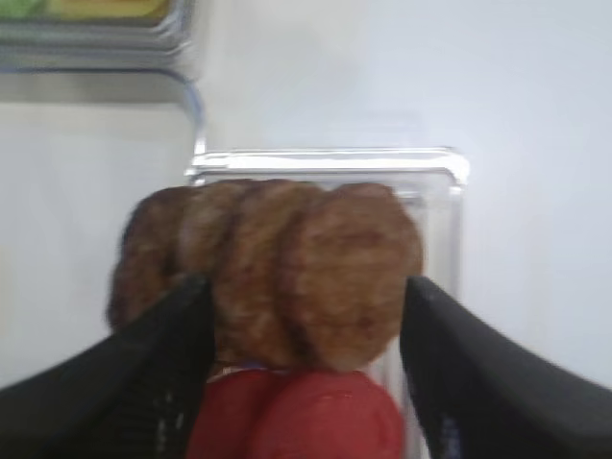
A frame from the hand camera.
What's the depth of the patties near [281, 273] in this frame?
8.1 inches
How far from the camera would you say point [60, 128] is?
11.1 inches
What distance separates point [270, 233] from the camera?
8.1 inches
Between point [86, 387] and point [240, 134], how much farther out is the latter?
8.3 inches
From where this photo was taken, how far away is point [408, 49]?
10.9 inches
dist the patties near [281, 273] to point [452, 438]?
4.9 inches
